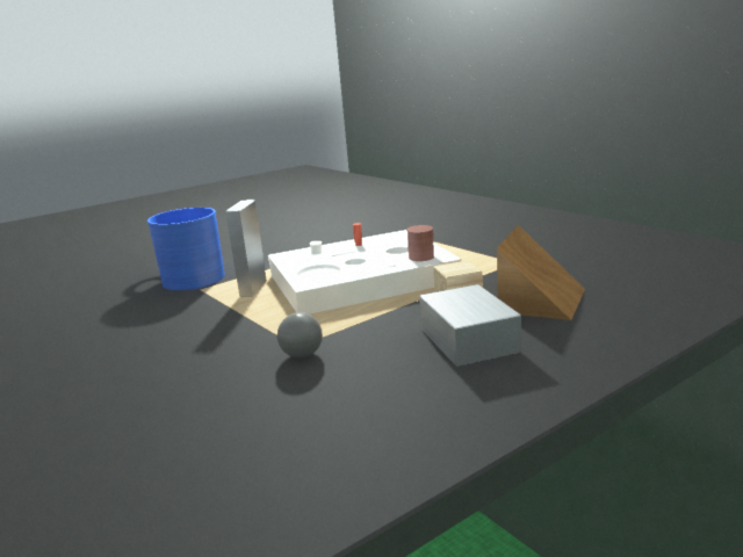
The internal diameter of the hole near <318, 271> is 4.8 cm.
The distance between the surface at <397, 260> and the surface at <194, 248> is 23.9 cm.
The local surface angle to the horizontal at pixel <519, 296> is 90 deg.
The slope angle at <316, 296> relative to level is 90 deg.
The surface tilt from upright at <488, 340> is 0 deg.
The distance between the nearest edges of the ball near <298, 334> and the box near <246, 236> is 15.4 cm.
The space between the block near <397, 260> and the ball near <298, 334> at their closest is 7.1 cm.
